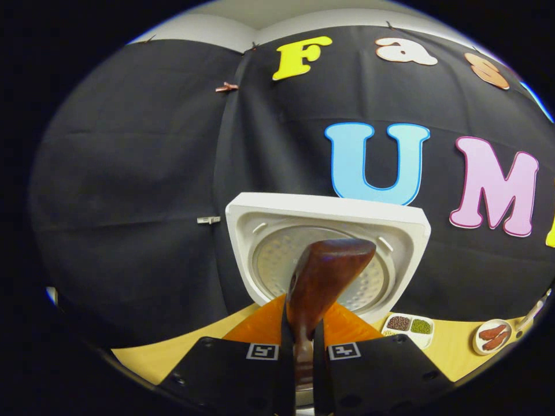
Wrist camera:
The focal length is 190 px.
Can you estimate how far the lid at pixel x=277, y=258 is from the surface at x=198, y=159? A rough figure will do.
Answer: about 77 cm
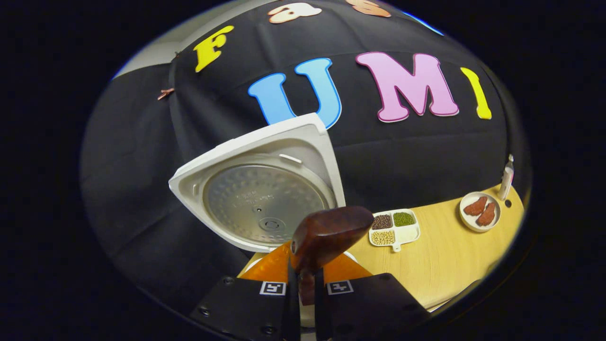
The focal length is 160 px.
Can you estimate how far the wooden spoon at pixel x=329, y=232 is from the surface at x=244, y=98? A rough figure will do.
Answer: about 61 cm
